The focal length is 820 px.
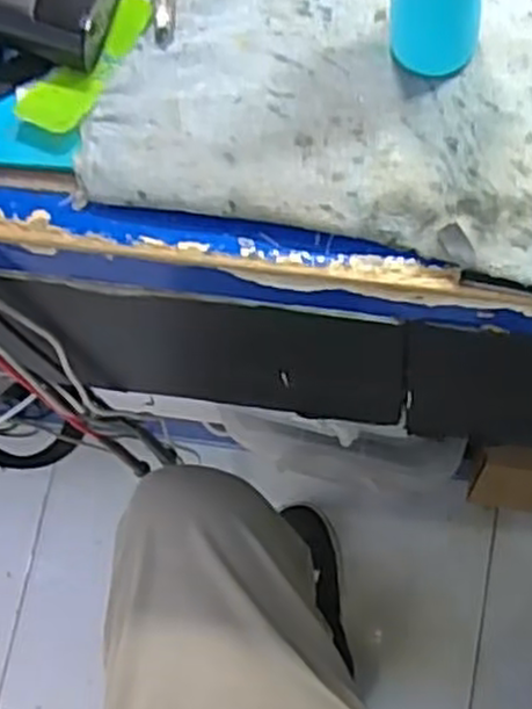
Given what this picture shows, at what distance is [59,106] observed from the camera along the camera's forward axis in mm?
362

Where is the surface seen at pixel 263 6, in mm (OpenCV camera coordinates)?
(1, -141, 369)

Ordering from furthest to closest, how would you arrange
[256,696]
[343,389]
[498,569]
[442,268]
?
[498,569] > [343,389] > [256,696] > [442,268]

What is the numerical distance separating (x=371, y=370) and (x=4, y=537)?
78.9 centimetres

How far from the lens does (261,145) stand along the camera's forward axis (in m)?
0.345

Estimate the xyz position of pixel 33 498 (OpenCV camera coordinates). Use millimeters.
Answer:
(-313, 201, 1150)

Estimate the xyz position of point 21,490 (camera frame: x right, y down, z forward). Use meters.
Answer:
(-0.327, 0.190, 1.149)

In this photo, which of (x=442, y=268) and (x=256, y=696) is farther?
(x=256, y=696)

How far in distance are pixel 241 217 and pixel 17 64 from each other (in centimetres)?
12.1

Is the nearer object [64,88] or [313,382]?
[64,88]

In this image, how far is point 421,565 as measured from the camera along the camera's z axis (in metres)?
1.060

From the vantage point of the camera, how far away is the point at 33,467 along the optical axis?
3.696ft

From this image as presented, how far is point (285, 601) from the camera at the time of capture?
52.5cm

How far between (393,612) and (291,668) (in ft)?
1.933

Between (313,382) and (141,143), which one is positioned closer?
(141,143)

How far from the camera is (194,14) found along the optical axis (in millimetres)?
370

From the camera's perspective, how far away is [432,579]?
1.052 metres

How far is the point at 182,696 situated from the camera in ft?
1.568

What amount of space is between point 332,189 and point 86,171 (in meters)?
0.099

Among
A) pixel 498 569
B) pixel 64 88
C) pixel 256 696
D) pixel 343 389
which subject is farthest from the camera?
pixel 498 569

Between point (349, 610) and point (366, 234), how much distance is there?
0.825m

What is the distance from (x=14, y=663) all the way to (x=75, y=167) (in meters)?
0.936

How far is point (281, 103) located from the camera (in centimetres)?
35.2
